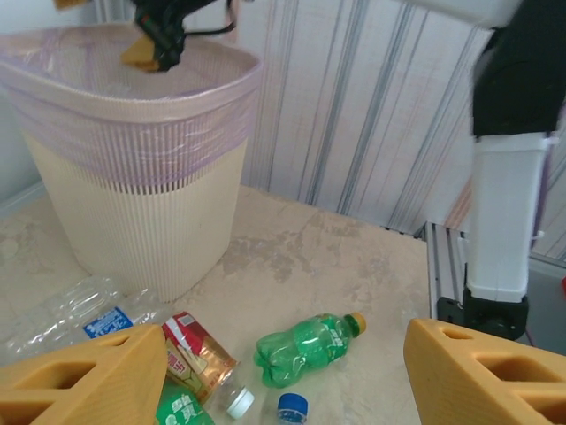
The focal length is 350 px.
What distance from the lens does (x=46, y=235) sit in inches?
21.53

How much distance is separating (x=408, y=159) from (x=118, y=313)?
56.6 cm

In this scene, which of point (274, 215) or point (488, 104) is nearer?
point (488, 104)

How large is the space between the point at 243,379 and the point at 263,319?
9.0cm

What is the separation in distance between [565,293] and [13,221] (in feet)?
3.177

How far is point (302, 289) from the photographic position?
0.541 metres

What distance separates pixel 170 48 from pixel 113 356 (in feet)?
1.337

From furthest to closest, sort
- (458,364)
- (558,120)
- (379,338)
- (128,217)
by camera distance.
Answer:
1. (379,338)
2. (128,217)
3. (558,120)
4. (458,364)

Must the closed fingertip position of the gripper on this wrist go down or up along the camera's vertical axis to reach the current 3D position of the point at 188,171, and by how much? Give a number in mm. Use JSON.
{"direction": "up", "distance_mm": 75}

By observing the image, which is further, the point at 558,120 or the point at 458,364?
the point at 558,120

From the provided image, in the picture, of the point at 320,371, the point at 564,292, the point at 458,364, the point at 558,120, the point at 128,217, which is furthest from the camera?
the point at 564,292

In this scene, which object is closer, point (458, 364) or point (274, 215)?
point (458, 364)

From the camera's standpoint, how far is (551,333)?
1.795 feet

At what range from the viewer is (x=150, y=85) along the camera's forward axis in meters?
0.526

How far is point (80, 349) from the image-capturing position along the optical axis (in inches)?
2.99

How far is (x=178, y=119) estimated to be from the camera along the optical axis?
1.004ft

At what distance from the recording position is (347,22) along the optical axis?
0.579 meters

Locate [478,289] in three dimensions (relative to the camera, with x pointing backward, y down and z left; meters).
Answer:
(-0.391, 0.090, -0.229)

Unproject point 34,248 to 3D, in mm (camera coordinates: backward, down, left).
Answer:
(-524, 58, 377)

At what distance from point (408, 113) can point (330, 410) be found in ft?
1.646

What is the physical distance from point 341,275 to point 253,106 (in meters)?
0.314

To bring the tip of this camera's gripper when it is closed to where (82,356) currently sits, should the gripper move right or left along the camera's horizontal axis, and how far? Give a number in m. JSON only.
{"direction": "left", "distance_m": 0.043}

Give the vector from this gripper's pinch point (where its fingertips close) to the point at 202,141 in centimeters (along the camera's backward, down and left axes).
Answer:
(-25.4, -10.4, 7.8)

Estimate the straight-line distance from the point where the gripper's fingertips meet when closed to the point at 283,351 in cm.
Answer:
32.4

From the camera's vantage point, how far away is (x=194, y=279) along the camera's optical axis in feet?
1.623

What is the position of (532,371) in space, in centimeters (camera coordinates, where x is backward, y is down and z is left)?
(-6.7, 3.2, -5.0)

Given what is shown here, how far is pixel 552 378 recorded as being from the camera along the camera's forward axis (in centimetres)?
6.2
